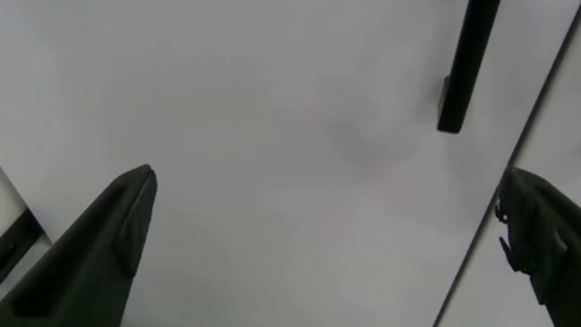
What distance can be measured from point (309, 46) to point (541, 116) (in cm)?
11.8

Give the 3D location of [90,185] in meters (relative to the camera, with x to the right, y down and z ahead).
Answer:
(-0.164, 0.018, 0.373)

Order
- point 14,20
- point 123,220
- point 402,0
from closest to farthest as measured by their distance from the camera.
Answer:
point 123,220 → point 402,0 → point 14,20

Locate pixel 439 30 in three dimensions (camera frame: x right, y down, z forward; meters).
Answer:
(0.067, -0.060, 0.207)

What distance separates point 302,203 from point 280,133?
5.9 cm

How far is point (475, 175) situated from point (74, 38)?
243mm

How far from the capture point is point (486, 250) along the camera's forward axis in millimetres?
289

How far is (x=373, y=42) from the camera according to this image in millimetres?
219

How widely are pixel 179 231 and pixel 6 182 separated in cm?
17.9

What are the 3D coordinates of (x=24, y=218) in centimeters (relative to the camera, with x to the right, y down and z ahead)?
(-25.9, 5.4, 44.2)

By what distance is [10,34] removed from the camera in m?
0.28

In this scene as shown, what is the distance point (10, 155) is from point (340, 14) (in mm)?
307

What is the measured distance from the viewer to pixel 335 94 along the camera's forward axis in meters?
0.24

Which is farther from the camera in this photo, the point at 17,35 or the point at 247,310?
the point at 247,310

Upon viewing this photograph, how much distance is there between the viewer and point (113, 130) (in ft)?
1.04

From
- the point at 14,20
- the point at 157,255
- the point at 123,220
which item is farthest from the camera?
the point at 157,255

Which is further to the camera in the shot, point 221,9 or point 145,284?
point 145,284

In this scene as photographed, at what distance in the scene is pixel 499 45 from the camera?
0.20 meters

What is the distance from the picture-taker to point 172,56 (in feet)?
0.85

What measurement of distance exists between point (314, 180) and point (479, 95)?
0.11m

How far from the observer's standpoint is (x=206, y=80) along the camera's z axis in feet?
0.86

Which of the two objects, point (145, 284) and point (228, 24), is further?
point (145, 284)

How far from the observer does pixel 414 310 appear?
356 millimetres
